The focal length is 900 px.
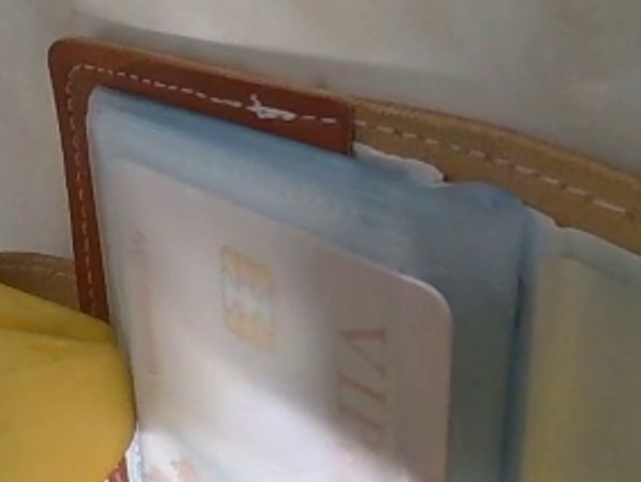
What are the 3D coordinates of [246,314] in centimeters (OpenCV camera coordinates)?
(-0.9, 0.9, 10.6)

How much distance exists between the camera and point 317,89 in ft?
0.34

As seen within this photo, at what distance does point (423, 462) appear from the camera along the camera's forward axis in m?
0.09

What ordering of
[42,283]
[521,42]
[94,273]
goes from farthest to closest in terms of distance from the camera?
[42,283], [94,273], [521,42]

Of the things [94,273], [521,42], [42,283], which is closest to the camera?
[521,42]

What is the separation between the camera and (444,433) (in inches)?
3.53

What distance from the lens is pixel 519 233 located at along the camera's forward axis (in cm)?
8.9

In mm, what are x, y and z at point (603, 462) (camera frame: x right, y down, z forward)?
(28, 22, 91)

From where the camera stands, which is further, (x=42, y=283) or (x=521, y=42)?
(x=42, y=283)

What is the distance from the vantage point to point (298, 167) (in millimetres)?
98

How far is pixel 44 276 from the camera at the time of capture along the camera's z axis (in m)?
0.16

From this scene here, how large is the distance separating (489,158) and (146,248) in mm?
50

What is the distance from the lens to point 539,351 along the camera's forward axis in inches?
3.66

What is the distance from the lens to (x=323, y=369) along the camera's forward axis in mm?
98

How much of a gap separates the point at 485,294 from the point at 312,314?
2.0 centimetres

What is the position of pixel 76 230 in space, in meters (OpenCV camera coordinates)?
(-0.040, -0.002, 0.143)

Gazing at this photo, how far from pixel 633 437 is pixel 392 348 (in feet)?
0.08

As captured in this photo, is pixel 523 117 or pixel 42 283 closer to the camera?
pixel 523 117

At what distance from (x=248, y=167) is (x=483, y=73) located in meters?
0.03

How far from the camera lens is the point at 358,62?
3.90 inches

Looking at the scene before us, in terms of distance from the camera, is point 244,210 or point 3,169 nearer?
point 244,210

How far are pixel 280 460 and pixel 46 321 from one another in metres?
0.05
